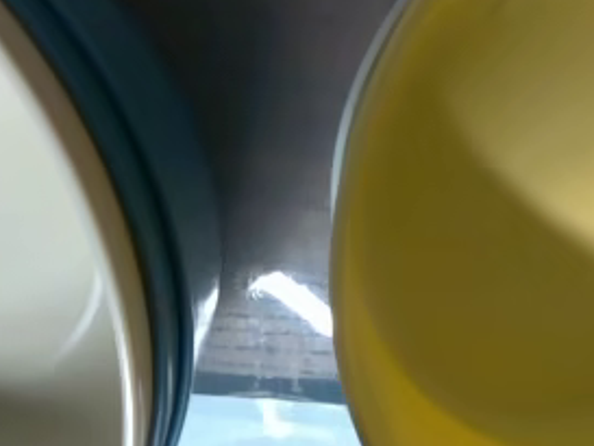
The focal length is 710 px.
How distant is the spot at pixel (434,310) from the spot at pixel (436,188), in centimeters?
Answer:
2.6 cm
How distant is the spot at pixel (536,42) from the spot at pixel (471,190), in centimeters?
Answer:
3.2 cm
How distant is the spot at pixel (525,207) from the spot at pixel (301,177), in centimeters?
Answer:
6.0 cm
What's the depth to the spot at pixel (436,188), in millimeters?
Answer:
150 mm
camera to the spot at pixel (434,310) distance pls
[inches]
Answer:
6.0 in
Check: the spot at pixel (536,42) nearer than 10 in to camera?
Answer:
yes
